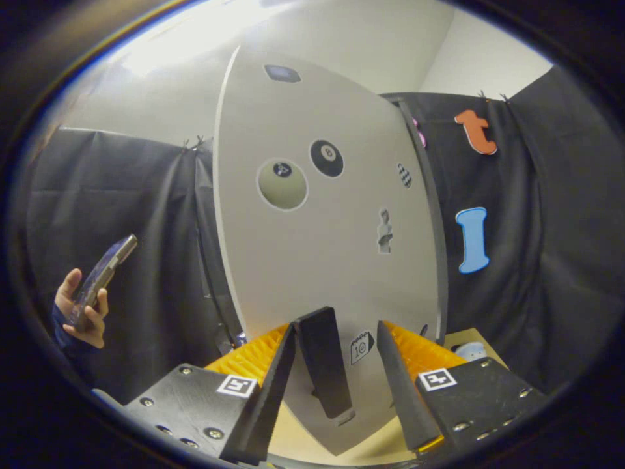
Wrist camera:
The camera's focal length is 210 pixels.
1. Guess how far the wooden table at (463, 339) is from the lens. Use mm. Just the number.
627
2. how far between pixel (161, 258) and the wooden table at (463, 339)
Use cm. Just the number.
142.6
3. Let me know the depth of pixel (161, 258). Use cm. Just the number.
83.8
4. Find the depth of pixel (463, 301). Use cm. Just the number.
84.5
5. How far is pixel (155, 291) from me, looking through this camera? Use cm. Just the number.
76.1
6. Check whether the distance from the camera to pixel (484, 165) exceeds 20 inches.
yes
